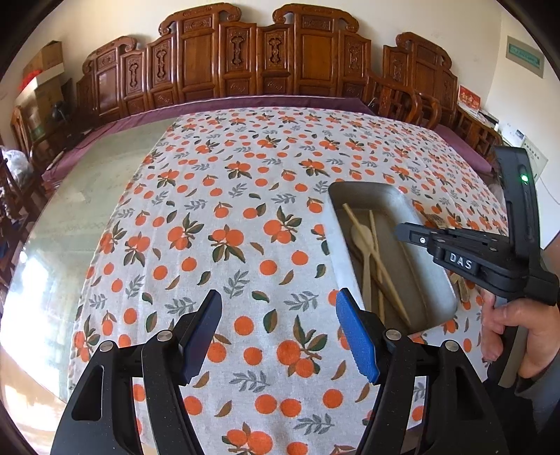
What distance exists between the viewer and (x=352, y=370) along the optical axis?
18.3 centimetres

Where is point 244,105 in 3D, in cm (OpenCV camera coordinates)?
(-17.8, -66.8, 92.4)

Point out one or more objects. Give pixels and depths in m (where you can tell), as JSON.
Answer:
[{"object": "pale spoon", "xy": [362, 234], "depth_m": 0.285}, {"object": "glass-topped table", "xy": [105, 182]}, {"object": "grey metal tray", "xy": [367, 190], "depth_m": 0.290}, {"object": "cloth", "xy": [245, 196], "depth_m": 0.332}]

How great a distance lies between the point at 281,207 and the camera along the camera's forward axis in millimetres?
320

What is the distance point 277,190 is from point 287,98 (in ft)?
3.152

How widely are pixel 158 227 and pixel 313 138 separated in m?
0.385

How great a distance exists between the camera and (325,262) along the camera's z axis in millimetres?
264

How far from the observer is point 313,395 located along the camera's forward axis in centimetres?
16.8

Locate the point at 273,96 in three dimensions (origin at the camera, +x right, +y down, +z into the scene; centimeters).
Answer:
(-3.3, -80.4, 102.8)

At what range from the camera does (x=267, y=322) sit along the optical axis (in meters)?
0.215

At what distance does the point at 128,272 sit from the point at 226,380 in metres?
0.192

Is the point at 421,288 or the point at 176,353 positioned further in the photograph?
the point at 421,288

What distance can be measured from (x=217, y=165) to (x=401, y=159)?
0.426m

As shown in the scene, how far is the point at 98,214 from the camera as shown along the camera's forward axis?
30.5cm

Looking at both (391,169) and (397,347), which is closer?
(397,347)

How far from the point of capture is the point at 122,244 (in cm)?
26.6

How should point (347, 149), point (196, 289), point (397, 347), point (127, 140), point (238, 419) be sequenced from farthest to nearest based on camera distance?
point (127, 140) → point (347, 149) → point (196, 289) → point (238, 419) → point (397, 347)

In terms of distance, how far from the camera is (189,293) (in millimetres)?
230
